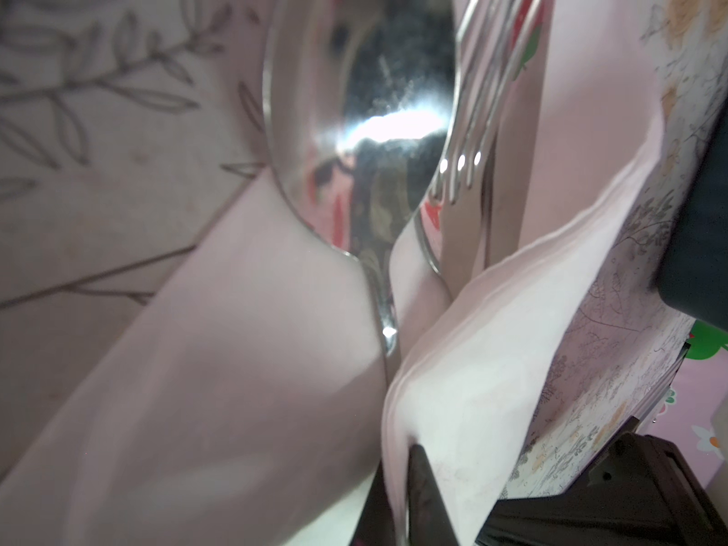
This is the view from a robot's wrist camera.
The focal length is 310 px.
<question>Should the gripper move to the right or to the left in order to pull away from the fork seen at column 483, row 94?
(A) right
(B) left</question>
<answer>B</answer>
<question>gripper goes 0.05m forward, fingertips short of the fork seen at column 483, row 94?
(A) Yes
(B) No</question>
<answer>B</answer>
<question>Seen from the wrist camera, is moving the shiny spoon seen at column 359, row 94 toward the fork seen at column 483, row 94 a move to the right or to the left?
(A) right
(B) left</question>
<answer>A</answer>
